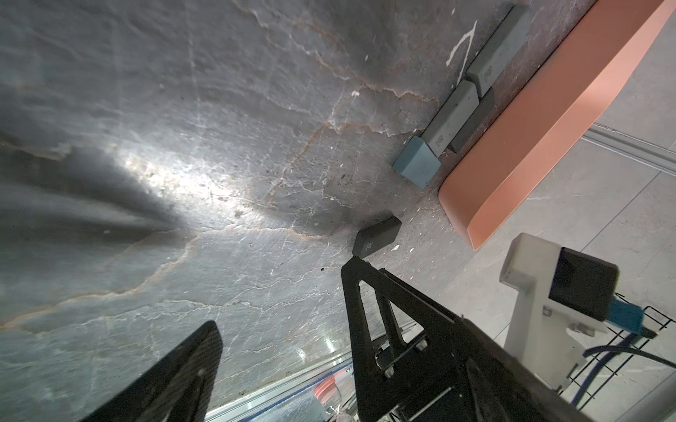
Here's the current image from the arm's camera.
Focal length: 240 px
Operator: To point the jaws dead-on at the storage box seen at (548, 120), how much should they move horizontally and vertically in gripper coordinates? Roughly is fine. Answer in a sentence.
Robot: Shift 18 centimetres right and 6 centimetres up.
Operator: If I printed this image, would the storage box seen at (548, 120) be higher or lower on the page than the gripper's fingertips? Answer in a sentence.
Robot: The storage box seen at (548, 120) is higher in the image.
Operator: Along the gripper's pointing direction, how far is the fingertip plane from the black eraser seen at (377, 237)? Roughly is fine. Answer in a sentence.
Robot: It's 10 centimetres.
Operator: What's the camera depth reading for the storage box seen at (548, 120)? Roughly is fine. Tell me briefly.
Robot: 20 centimetres.
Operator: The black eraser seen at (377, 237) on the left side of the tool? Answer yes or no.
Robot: No.
